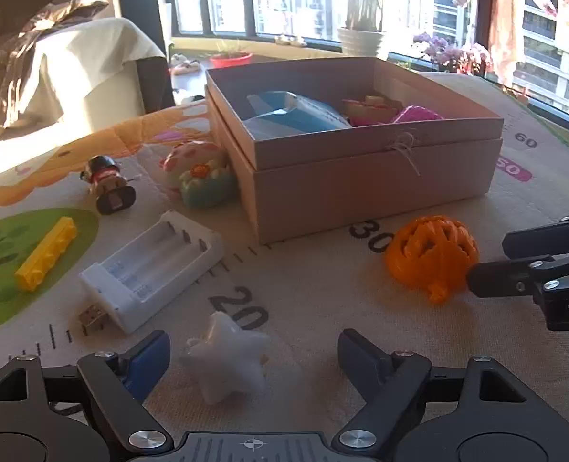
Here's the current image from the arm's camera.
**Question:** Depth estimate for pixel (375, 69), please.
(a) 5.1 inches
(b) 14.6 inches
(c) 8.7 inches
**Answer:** b

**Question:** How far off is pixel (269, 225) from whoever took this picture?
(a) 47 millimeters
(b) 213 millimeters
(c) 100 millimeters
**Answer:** b

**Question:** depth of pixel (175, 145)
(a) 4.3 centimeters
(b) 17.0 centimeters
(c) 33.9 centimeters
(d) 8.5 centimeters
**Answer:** c

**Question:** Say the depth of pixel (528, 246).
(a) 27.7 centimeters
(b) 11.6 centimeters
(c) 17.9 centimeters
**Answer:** c

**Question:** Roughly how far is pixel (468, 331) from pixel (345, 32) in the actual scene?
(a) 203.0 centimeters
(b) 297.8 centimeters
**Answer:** a

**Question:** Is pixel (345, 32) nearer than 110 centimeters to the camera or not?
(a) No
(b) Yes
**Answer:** a

